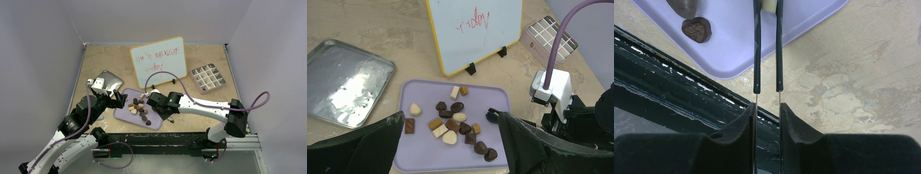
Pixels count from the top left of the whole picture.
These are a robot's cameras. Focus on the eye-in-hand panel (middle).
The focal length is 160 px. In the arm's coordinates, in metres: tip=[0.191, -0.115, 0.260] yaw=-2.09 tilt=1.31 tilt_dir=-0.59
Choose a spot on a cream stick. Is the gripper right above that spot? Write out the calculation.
Cream stick: pixel (454, 93)
Where the gripper would land: (430, 145)
Error right in the picture ≈ 0.047 m
Error up in the picture ≈ 0.132 m
Picture right, in the arm's axes = (cos(yaw), sin(yaw)) = (cos(-2.09), sin(-2.09)) = (-0.496, -0.868)
Picture up, in the arm's axes = (-sin(yaw), cos(yaw)) = (0.868, -0.496)
Move = error right × picture right + error up × picture up = 0.047 × (-0.496, -0.868) + 0.132 × (0.868, -0.496) = (0.091, -0.106) m
New position = tip + move = (0.191, -0.115) + (0.091, -0.106) = (0.282, -0.221) m
Distance to move = √(0.091² + (-0.106)²) = 0.140 m
Lined up (within 0.02 m)? 0.140 ≥ 0.02, so no
